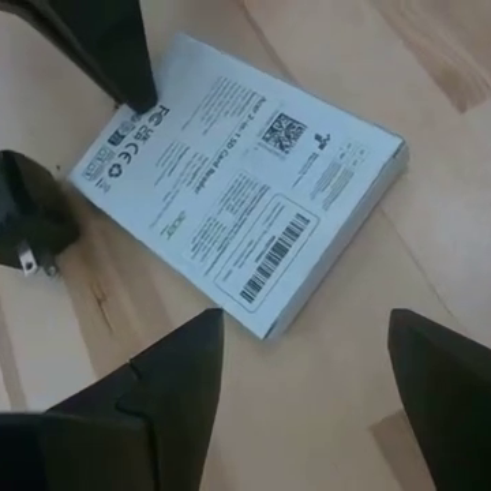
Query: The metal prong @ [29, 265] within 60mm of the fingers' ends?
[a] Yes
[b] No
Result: b
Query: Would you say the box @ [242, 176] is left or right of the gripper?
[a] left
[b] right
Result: a
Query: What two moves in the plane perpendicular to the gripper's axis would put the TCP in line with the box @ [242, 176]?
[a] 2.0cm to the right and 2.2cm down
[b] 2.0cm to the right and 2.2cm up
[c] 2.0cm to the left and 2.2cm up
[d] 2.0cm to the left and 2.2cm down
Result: c
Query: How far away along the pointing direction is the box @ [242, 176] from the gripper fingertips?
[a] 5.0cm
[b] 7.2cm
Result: b
